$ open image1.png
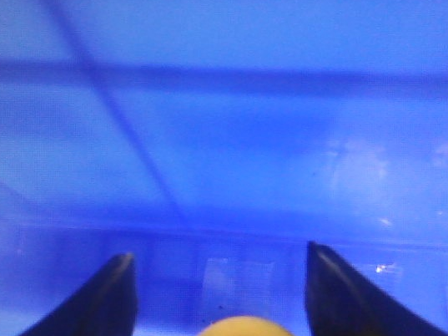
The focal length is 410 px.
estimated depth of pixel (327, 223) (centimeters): 16.5
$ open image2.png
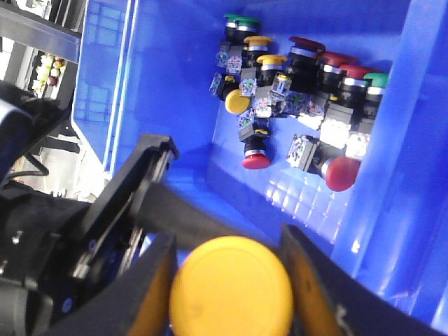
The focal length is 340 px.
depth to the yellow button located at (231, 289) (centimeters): 10.0
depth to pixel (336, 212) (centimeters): 36.2
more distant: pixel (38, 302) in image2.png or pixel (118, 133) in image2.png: pixel (118, 133) in image2.png
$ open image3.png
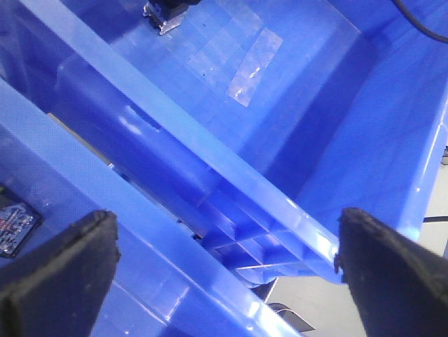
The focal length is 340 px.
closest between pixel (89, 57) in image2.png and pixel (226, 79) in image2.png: pixel (226, 79) in image2.png
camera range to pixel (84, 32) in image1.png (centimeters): 7.4
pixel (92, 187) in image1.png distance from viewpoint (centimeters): 14.8
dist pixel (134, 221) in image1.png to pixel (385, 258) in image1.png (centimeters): 11.4
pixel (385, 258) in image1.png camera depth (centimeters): 18.8
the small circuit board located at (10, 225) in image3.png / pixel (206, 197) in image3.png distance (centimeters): 14.6
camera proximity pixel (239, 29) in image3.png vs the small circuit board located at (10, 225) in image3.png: small circuit board located at (10, 225) in image3.png
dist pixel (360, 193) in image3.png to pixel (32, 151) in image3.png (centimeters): 22.3
